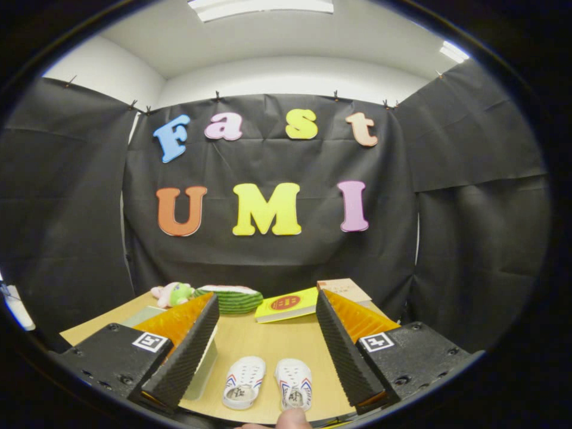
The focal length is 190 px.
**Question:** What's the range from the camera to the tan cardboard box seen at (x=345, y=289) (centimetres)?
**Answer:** 72.4 cm

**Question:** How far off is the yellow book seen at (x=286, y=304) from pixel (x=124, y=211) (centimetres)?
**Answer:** 108.3 cm

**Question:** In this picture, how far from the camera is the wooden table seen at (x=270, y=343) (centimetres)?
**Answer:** 49.7 cm

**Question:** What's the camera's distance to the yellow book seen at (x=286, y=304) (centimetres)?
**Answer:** 69.4 cm

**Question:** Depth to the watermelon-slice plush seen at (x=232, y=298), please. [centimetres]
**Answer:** 66.1 cm

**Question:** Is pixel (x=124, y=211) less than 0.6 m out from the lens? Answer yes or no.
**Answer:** No

